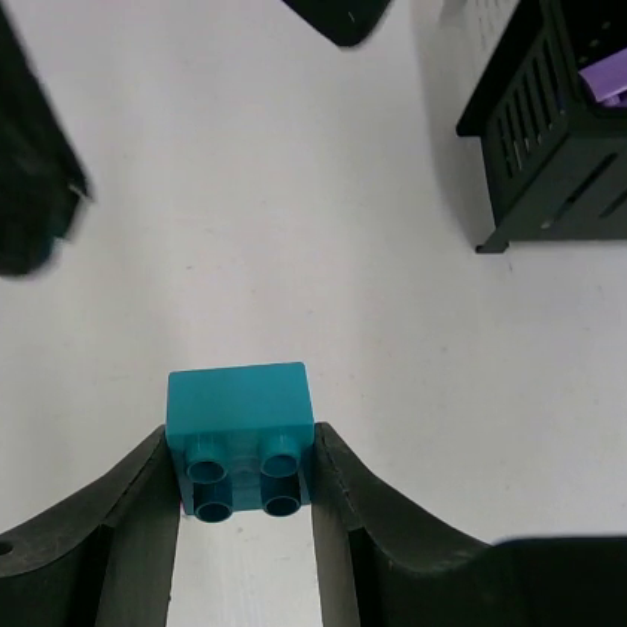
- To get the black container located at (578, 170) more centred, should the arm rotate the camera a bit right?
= yes
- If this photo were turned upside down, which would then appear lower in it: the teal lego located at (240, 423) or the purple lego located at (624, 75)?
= the purple lego
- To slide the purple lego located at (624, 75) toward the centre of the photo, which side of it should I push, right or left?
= right
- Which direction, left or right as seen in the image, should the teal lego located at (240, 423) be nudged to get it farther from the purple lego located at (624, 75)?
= left
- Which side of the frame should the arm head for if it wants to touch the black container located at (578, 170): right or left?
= right
